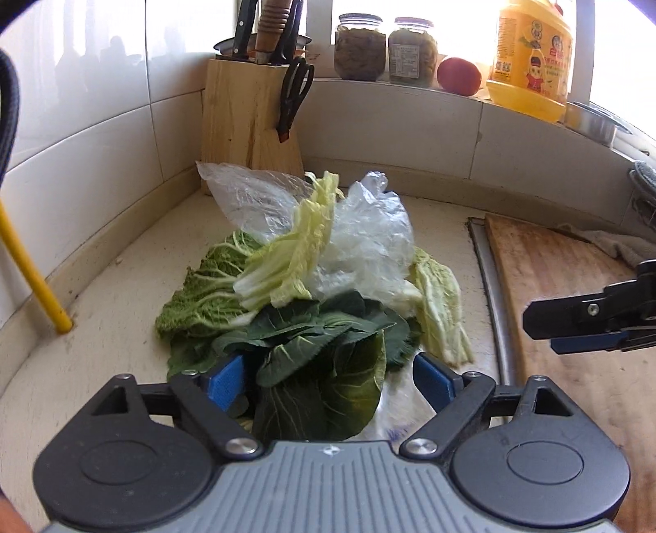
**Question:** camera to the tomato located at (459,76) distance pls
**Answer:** 33.6cm

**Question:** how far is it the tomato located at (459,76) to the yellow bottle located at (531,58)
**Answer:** 11.6cm

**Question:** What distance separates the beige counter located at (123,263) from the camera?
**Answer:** 30.6cm

